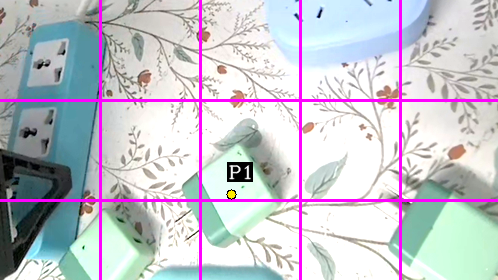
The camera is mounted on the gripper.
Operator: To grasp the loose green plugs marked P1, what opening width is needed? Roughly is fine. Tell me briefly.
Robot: Probably around 47 mm.
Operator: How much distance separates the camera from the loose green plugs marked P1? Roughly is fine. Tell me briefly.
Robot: It's about 293 mm away.
